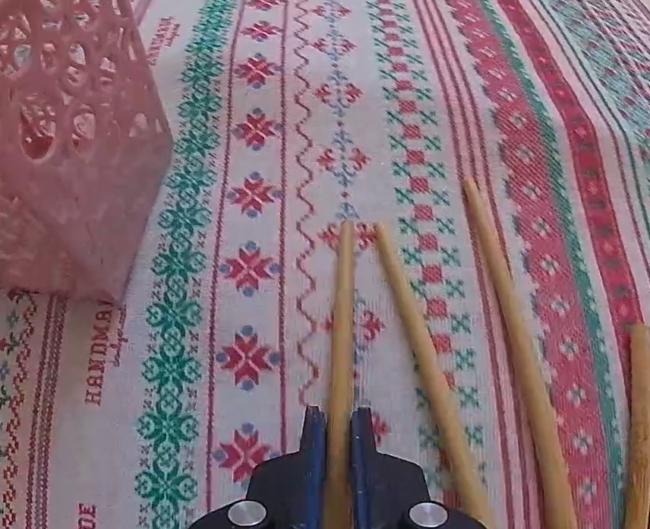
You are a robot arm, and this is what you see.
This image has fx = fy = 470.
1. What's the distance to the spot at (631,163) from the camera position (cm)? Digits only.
14.4
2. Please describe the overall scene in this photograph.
The photograph shows a surface covered with a white cloth decorated with red, green and blue patterned bands. Several slender wooden sticks extend across the right half of the scene, and a pink openwork container stands at the upper left. A dark gripper with blue-edged jaws is visible at the bottom.
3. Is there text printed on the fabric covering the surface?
Yes, the fabric bears printed red lettering.
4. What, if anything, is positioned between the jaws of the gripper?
A slender, light brown wooden stick is positioned between the jaws of the gripper.
